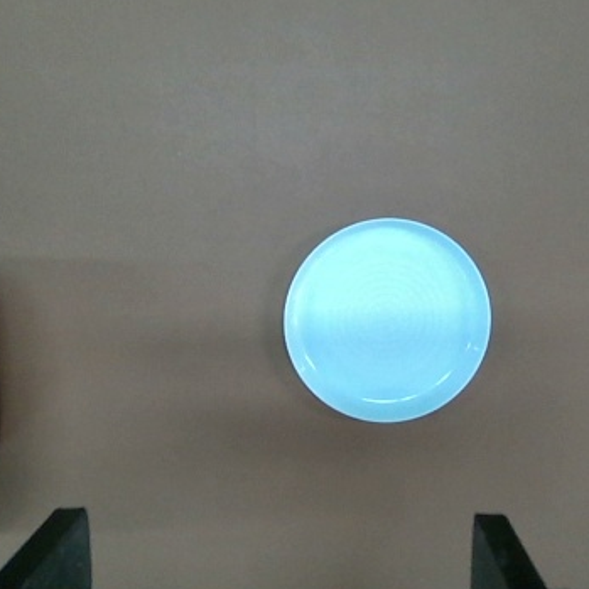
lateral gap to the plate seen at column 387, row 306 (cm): right: 6.6
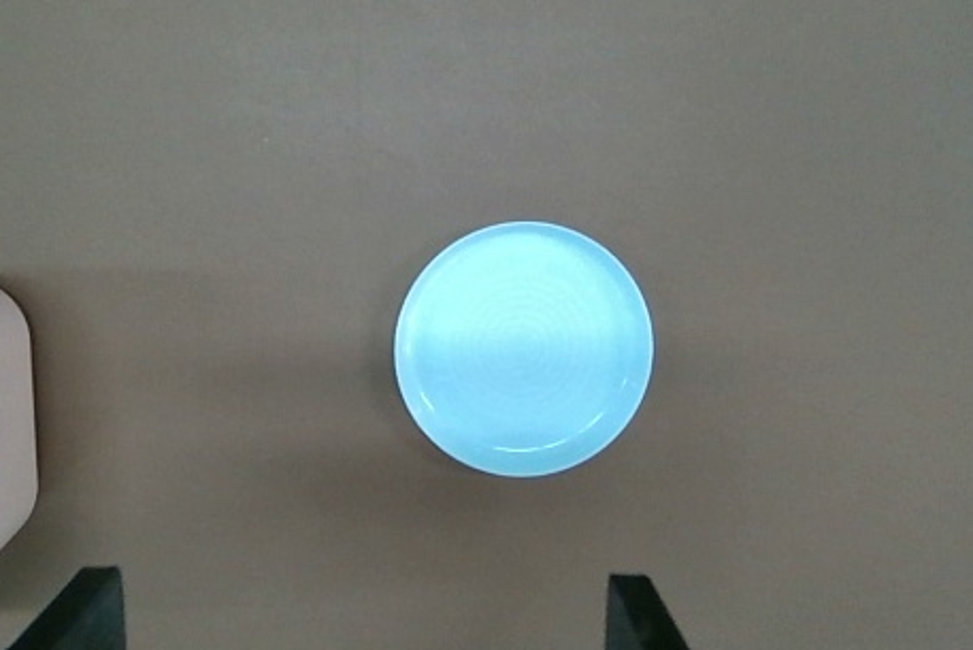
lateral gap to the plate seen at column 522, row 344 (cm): right: 8.4
